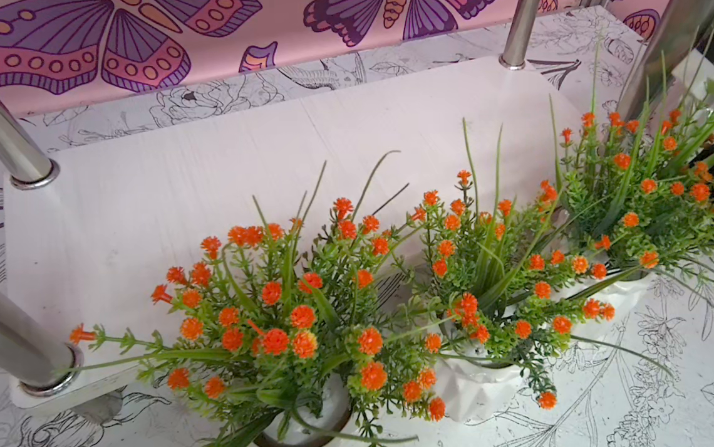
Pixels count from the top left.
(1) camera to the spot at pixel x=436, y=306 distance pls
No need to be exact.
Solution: Its depth is about 7 in.
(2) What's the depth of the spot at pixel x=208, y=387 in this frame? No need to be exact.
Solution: Somewhere near 7 in.
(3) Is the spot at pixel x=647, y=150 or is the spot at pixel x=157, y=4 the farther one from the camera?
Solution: The spot at pixel x=157, y=4 is the farther one.
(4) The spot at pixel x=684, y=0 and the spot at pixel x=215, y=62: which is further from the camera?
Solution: The spot at pixel x=215, y=62.
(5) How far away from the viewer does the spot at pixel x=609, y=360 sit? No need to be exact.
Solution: Its depth is about 13 in.
